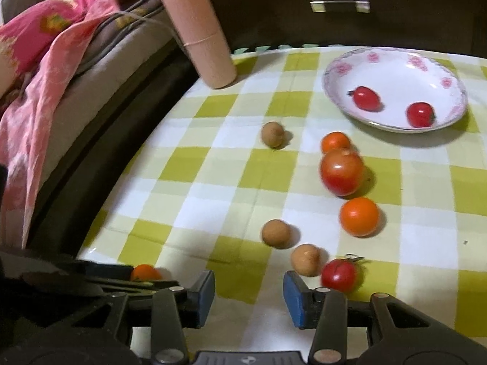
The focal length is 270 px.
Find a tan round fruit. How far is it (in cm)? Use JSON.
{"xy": [306, 256], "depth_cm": 20.2}
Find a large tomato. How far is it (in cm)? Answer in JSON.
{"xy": [340, 166], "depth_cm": 21.9}
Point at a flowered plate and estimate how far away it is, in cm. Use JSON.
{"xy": [402, 77], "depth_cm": 28.6}
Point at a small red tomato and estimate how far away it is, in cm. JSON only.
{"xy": [420, 114], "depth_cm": 22.2}
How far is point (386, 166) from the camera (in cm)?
24.4
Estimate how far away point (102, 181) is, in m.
0.334
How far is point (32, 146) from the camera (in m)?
0.226
